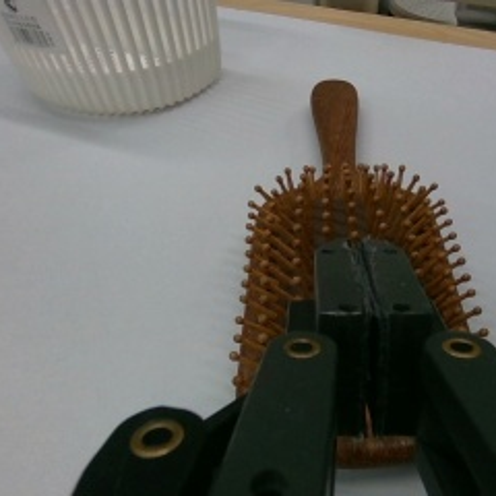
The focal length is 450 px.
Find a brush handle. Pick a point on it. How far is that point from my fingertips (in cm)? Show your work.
Where the fingertips would meet: pixel (352, 273), depth ≈ 11.2 cm
Brush handle: pixel (335, 94), depth ≈ 28.3 cm
Forward = object depth - fingertip depth = 28.3 - 11.2 = 17.1 cm
Right of the fingertips ≈ 0.3 cm
Down from the fingertips ≈ -10.3 cm
Distance = √(forward² + right² + down²) = √(17.1² + 0.3² + (-10.3)²) = 20.0 cm
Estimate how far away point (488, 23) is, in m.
1.86
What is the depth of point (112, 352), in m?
0.17
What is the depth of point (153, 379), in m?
0.17
